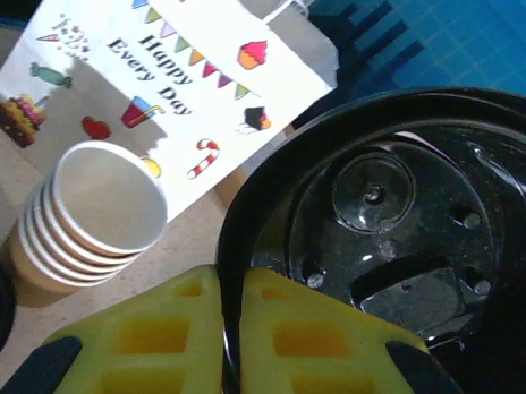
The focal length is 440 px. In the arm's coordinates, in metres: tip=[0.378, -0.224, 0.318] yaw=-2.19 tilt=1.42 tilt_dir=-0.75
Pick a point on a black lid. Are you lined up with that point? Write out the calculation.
Black lid: pixel (408, 222)
Where the gripper would land if it went straight down: (231, 293)
Gap right in the image ~ 0.024 m
Gap up in the image ~ 0.012 m
Image right, in the arm's axes = (cos(yaw), sin(yaw)) = (cos(-2.19), sin(-2.19)) = (-0.580, -0.814)
Image up, in the arm's axes = (-sin(yaw), cos(yaw)) = (0.814, -0.580)
Move = gap right * image right + gap up * image up = 0.024 * (-0.580, -0.814) + 0.012 * (0.814, -0.580) = (-0.004, -0.026) m
Target = tip + move = (0.378, -0.224) + (-0.004, -0.026) = (0.374, -0.250) m
Length of the move = sqrt((-0.004)**2 + (-0.026)**2) = 0.026 m
Lined up (within 0.02 m)? 0.026 >= 0.02, so no
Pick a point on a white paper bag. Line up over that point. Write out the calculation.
White paper bag: pixel (159, 66)
Where the gripper would land if it went straight down: (231, 293)
Gap right in the image ~ 0.019 m, ignoring height (the point only appears left of the landing spot because of the viewpoint)
Gap up in the image ~ 0.260 m
Image right, in the arm's axes = (cos(yaw), sin(yaw)) = (cos(-2.19), sin(-2.19)) = (-0.580, -0.814)
Image up, in the arm's axes = (-sin(yaw), cos(yaw)) = (0.814, -0.580)
Move = gap right * image right + gap up * image up = 0.019 * (-0.580, -0.814) + 0.260 * (0.814, -0.580) = (0.201, -0.166) m
Target = tip + move = (0.378, -0.224) + (0.201, -0.166) = (0.579, -0.390) m
Length of the move = sqrt(0.201**2 + (-0.166)**2) = 0.261 m
Lined up before moving (within 0.02 m)? 0.261 >= 0.02, so no
